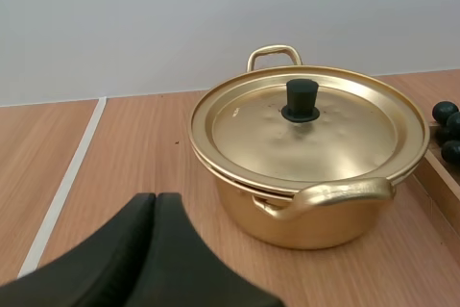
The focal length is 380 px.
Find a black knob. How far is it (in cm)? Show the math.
Pixel: (302, 98)
Edges: (300, 79), (300, 122)
Apparent size = 122 − 79 = 43 px
Actual size ≈ 3.1 cm
Distance = focal length × actual size / apparent size = 380 × 3.1 / 43 = 27.4 cm
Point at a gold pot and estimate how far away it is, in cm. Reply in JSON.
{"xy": [309, 171], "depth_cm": 23.5}
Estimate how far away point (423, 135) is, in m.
0.249
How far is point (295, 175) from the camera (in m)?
0.234
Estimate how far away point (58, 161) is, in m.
0.391
